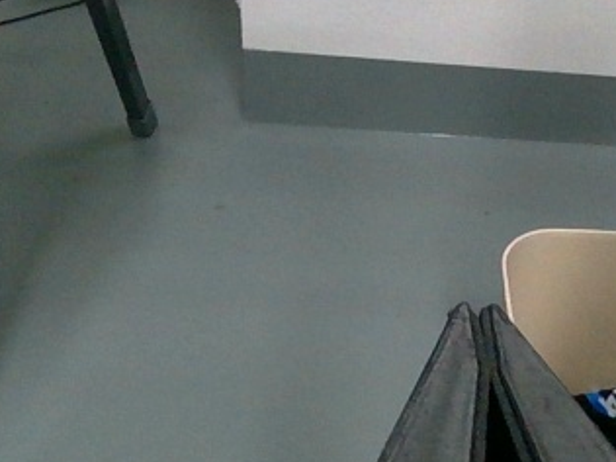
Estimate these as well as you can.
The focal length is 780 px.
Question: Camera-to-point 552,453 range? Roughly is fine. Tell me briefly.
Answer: Somewhere near 7 cm.

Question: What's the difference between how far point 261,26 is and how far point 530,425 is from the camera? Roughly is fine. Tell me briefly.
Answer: 107 cm.

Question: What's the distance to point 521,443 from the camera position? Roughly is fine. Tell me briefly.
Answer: About 7 cm.

